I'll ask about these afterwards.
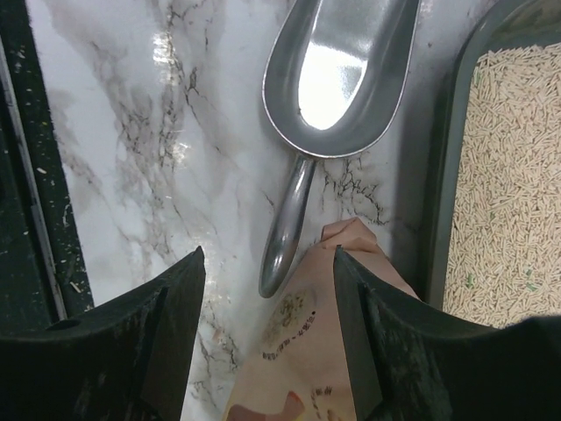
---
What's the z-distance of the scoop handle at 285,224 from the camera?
~21.0 centimetres
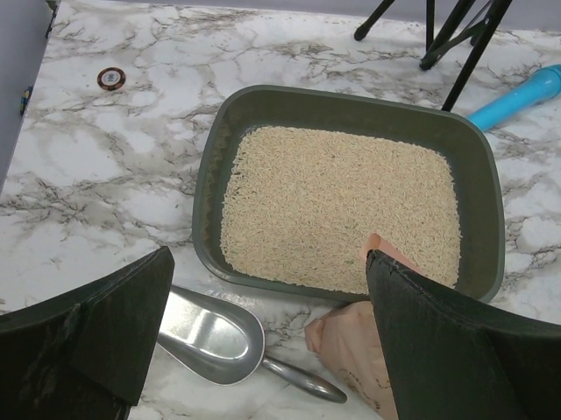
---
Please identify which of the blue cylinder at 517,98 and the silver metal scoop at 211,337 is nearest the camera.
The silver metal scoop
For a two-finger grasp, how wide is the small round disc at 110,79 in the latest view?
~3.9 centimetres
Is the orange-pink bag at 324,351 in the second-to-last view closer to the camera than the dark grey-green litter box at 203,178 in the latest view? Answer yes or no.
Yes
